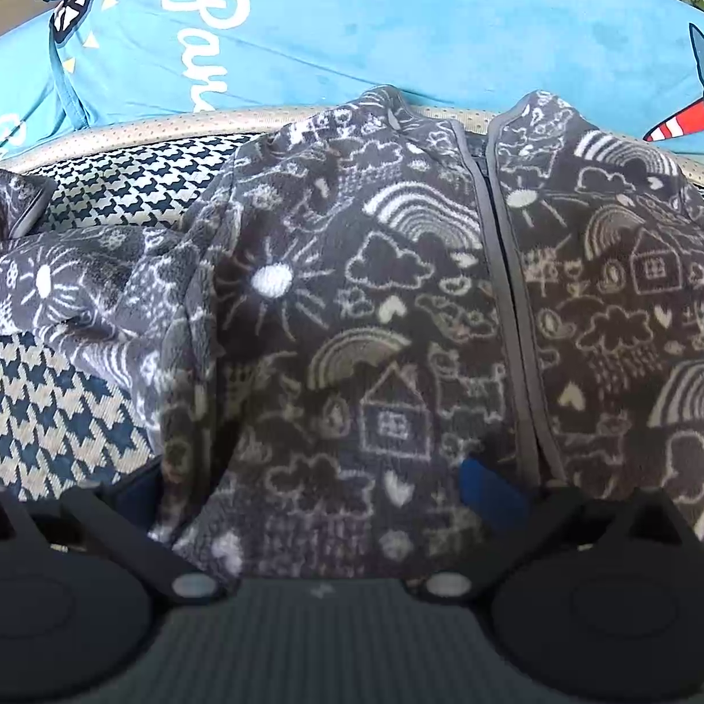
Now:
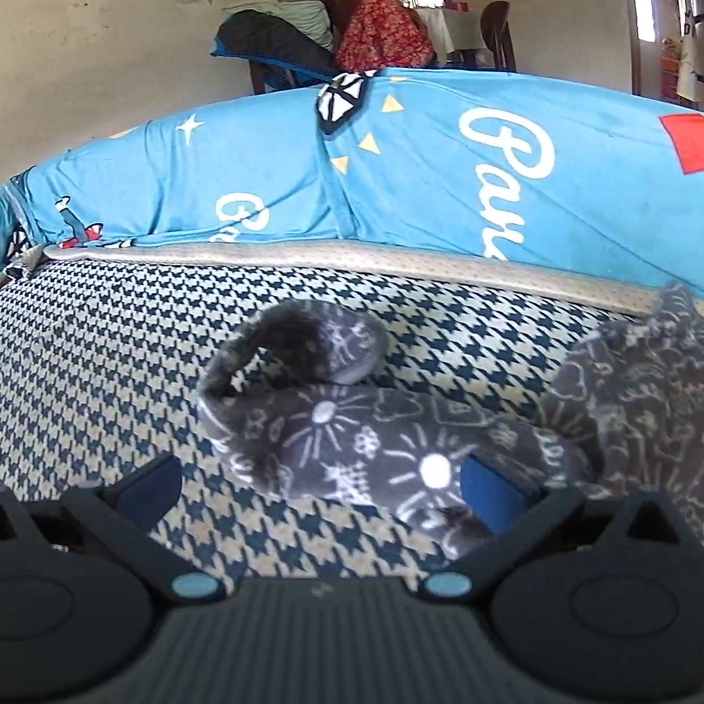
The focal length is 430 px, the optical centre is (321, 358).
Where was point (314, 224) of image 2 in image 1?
[57, 125]
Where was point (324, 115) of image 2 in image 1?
[57, 28]
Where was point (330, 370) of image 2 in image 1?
[8, 228]
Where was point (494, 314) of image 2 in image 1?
[182, 156]
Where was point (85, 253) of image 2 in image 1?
out of view
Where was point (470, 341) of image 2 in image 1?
[149, 182]
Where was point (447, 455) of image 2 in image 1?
[49, 262]
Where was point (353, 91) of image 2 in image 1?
[81, 0]
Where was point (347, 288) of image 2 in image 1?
[71, 170]
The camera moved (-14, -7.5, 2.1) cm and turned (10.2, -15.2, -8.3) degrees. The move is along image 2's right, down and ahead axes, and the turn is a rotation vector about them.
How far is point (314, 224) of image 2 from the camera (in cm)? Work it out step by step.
In image 1: (57, 125)
Lens distortion: too large to triangulate
Estimated depth ≈ 43.0 cm
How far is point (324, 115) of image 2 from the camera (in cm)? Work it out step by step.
In image 1: (57, 28)
Lens distortion: too large to triangulate
Estimated depth ≈ 36.9 cm
